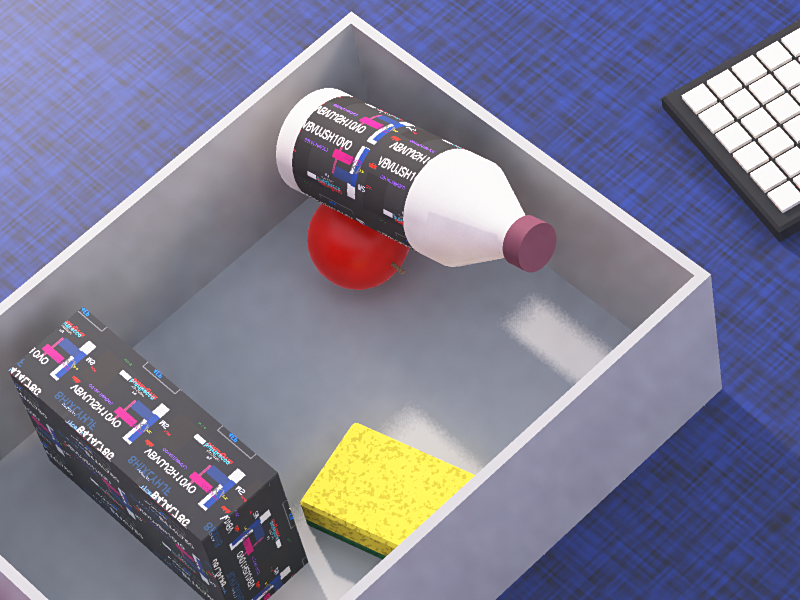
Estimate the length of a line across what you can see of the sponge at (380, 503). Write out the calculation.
True span ≈ 6.7 cm
Endpoints: (360, 548), (407, 445)
Apparent span = sqrt((407 - 360)^2 + (548 - 445)^2) = 113 px
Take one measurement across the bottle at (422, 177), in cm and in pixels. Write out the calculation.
True span ≈ 6.5 cm
Endpoints: (393, 238), (442, 139)
Apparent span = sqrt((442 - 393)^2 + (238 - 139)^2) = 110 px
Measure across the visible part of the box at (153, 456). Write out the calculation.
True span ≈ 20.0 cm
Endpoints: (32, 349), (289, 578)
Apparent span = sqrt((289 - 32)^2 + (578 - 349)^2) = 344 px
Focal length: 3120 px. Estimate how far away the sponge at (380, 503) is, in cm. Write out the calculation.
Distance = focal length * true span / apparent span = 3120 * 6.7 / 113 = 185.0 cm
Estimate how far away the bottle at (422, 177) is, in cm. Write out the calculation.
Distance = focal length * true span / apparent span = 3120 * 6.5 / 110 = 184.4 cm
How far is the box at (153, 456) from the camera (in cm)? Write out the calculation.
Distance = focal length * true span / apparent span = 3120 * 20.0 / 344 = 181.4 cm
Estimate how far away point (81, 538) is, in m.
1.863
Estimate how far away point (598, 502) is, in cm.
183.0
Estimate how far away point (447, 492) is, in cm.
181.6
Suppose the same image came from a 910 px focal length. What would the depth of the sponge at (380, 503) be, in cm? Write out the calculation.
Distance = focal length * true span / apparent span = 910 * 6.7 / 113 = 54.0 cm
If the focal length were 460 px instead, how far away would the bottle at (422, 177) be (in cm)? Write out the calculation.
Distance = focal length * true span / apparent span = 460 * 6.5 / 110 = 27.2 cm
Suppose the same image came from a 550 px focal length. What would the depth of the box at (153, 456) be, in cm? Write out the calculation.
Distance = focal length * true span / apparent span = 550 * 20.0 / 344 = 32.0 cm
